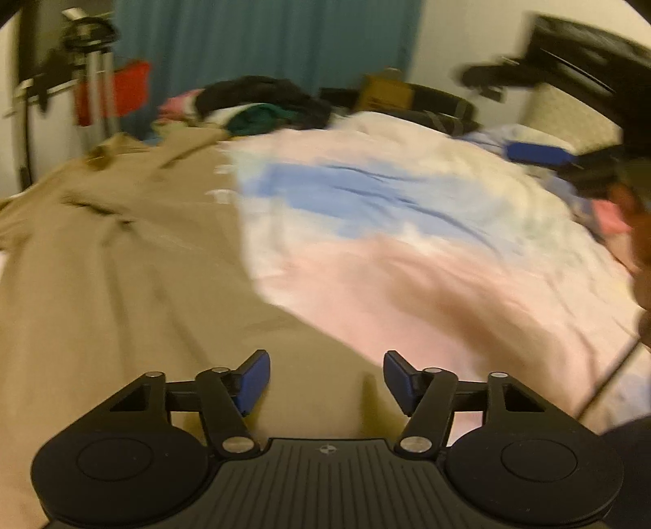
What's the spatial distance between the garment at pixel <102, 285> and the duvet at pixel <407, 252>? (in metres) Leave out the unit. 0.326
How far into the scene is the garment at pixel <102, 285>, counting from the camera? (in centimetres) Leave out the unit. 22.2
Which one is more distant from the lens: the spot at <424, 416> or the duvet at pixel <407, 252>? duvet at pixel <407, 252>
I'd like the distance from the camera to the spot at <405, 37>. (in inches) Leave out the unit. 58.3
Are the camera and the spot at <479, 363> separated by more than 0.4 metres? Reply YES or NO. NO
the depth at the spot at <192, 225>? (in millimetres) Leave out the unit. 317
